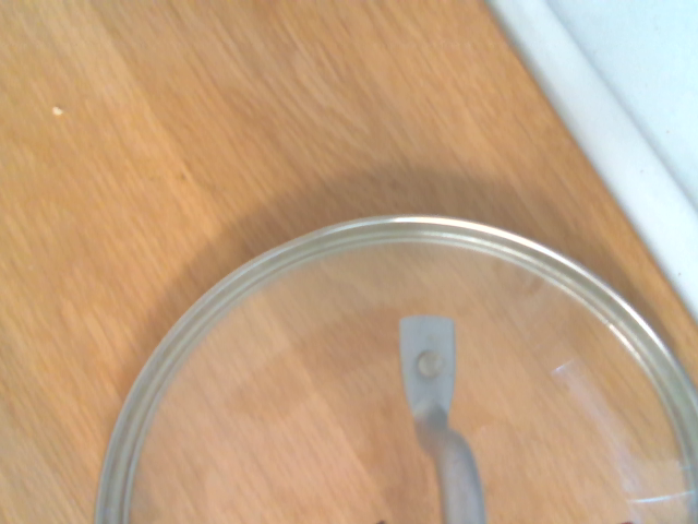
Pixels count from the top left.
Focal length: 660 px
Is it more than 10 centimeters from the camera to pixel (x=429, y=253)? Yes.
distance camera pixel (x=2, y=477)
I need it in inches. Estimated at 7.2 inches.
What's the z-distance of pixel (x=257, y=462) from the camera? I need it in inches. 7.3 inches.
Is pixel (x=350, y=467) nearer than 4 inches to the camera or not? No.
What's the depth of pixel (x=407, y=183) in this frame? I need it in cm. Roughly 19.8 centimeters.
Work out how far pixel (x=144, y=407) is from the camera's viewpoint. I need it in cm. Approximately 18.4 centimeters.
